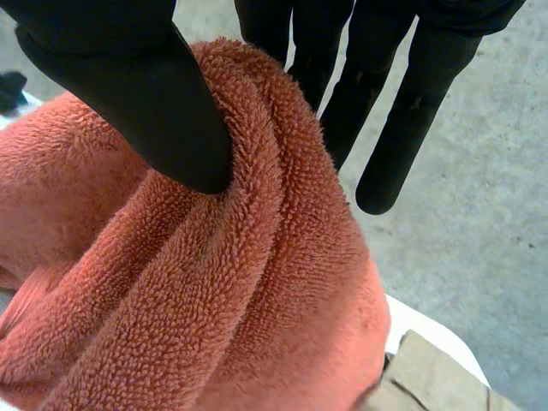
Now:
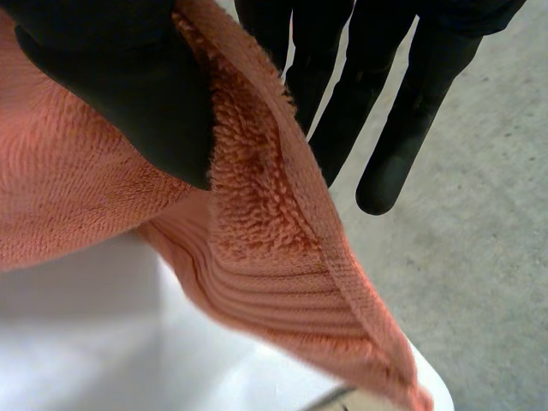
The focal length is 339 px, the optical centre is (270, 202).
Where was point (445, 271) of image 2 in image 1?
[414, 225]
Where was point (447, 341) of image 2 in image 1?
[441, 291]
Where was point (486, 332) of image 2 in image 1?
[471, 268]
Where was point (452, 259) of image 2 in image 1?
[416, 211]
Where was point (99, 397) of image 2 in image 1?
out of view
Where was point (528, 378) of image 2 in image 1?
[520, 295]
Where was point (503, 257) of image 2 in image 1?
[458, 192]
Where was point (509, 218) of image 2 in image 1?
[450, 155]
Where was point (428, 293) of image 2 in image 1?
[407, 253]
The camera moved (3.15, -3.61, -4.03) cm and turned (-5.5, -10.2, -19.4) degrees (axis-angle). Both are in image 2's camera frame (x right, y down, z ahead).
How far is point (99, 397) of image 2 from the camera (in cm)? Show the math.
Same point in image 1: out of view, so can't triangulate
Depth ≈ 28.7 cm
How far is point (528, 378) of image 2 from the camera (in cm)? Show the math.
Same point in image 1: (520, 295)
Lens distortion: small
Without the rotation = (520, 295) rotated by (5.5, 10.2, 19.4) degrees = (567, 369)
Parallax in x = 567 - 528 = 39 px
Pixels from centre = 567 - 270 = 297 px
Depth = (focal length × move right - pixels from centre × move ahead) / parallax = (339 × 3.15 - 297 × (-4.03)) / 39 = (1067.85 - (-1196.91)) / 39 = 2264.76 / 39 = 58.1 cm
